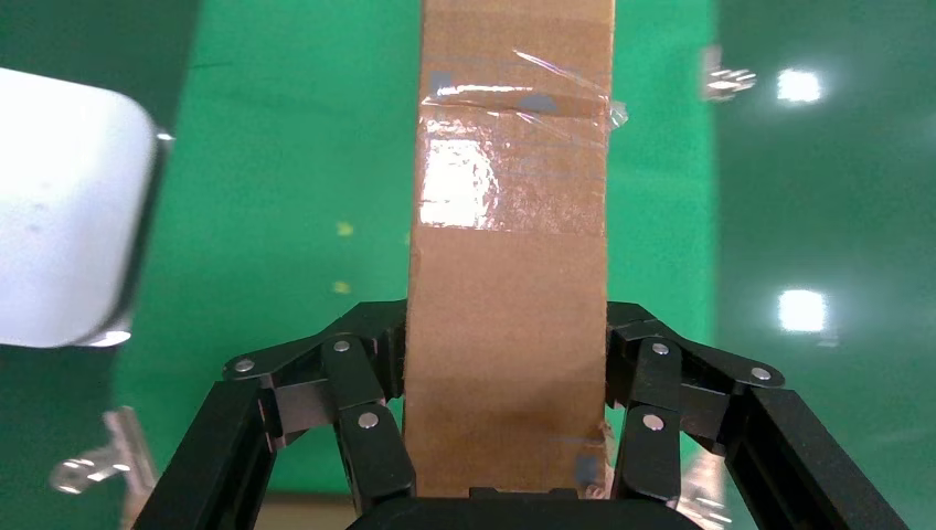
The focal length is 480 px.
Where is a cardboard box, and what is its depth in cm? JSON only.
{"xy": [508, 265], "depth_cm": 12.1}
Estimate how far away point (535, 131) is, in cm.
12.3
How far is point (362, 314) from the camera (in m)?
0.134
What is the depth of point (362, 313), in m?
0.134
